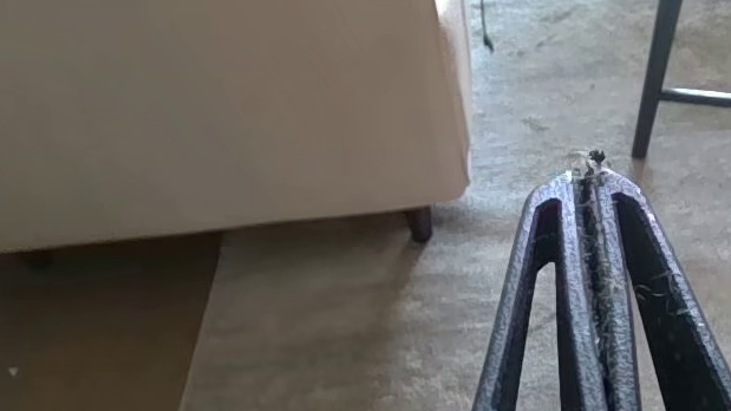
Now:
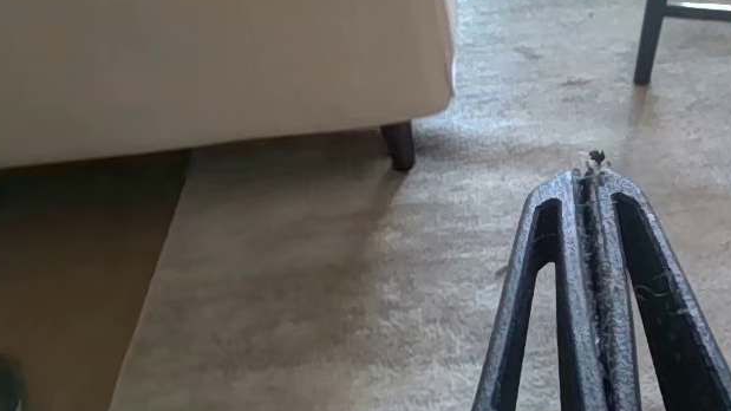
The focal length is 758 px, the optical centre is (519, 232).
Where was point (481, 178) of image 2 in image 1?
[493, 250]
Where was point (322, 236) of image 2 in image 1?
[350, 305]
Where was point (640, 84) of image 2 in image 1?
[638, 158]
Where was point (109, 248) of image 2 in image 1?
[155, 313]
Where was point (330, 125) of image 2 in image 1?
[358, 210]
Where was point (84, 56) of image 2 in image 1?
[142, 156]
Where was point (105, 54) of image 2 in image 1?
[161, 155]
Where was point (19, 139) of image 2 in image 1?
[79, 223]
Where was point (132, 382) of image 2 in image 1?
out of view
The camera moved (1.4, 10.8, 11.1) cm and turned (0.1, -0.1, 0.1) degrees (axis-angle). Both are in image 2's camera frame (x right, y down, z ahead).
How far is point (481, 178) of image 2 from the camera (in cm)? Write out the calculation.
Match in image 1: (493, 250)
Lens distortion: small
Without the rotation = (493, 250) rotated by (-0.1, 0.1, -0.1) degrees = (494, 251)
Disparity in y = 251 − 178 = 73 px
Pixels from centre = 251 − 232 = 19 px
Depth = (focal length × move down − pixels from centre × move ahead) ÷ disparity = (758 × 10.8 − 19 × 11.1) ÷ 73 = (8186.4 − 210.9) ÷ 73 = 7975.5 ÷ 73 = 109.3 cm
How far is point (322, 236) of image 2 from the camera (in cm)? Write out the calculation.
Match in image 1: (350, 305)
Lens distortion: small
Without the rotation = (350, 305) rotated by (-0.1, 0.1, -0.1) degrees = (351, 307)
Disparity in y = 307 − 236 = 71 px
Pixels from centre = 307 − 232 = 75 px
Depth = (focal length × move down − pixels from centre × move ahead) ÷ disparity = (758 × 10.8 − 75 × 11.1) ÷ 71 = (8186.4 − 832.5) ÷ 71 = 7353.9 ÷ 71 = 103.6 cm
